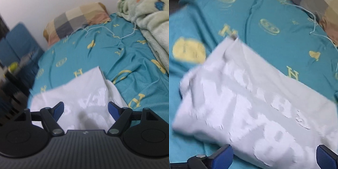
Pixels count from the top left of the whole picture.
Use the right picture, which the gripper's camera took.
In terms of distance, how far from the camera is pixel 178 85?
261mm

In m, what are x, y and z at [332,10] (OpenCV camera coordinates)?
(0.495, -0.497, 1.000)

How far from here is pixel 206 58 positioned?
32.5 cm

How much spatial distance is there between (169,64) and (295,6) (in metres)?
0.815

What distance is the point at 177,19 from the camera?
0.370m

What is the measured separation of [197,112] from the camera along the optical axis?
0.672 feet

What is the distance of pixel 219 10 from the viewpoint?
0.467 metres

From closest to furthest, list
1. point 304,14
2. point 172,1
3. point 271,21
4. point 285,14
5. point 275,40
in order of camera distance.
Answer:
point 275,40 → point 271,21 → point 285,14 → point 304,14 → point 172,1

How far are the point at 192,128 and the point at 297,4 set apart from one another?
945 millimetres

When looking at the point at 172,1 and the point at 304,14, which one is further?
the point at 172,1

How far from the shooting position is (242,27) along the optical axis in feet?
1.534

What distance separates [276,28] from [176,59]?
39.3 cm

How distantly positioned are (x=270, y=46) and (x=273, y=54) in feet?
0.100

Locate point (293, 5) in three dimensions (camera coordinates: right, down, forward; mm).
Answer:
(205, -433, 877)

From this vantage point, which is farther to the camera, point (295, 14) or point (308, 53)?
point (295, 14)

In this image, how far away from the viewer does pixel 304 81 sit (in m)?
0.474

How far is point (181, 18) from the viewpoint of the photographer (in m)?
0.374
